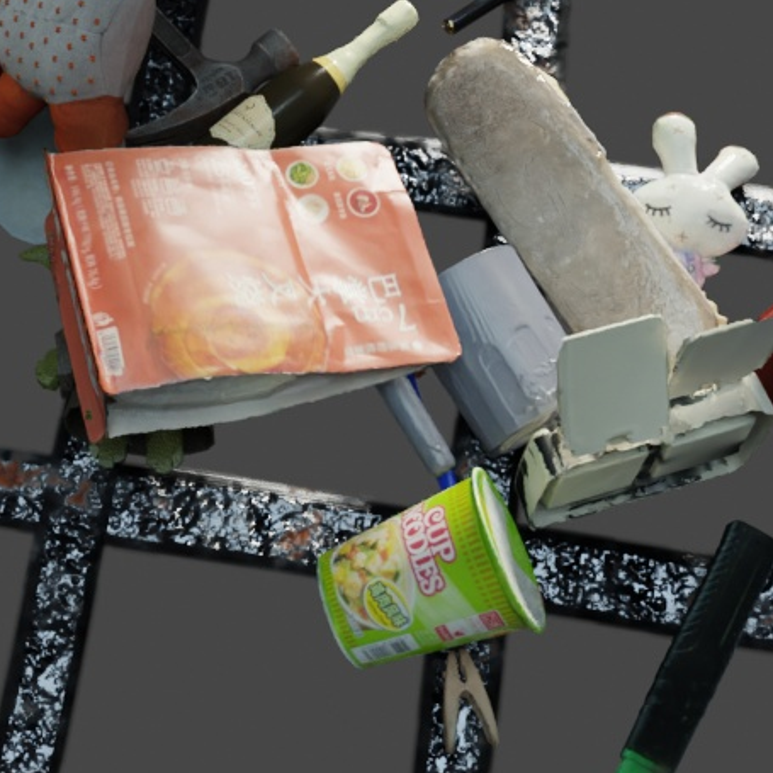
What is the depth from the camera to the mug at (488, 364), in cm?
94.7
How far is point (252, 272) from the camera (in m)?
0.869
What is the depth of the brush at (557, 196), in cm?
98.9
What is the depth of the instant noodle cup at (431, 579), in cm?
89.3
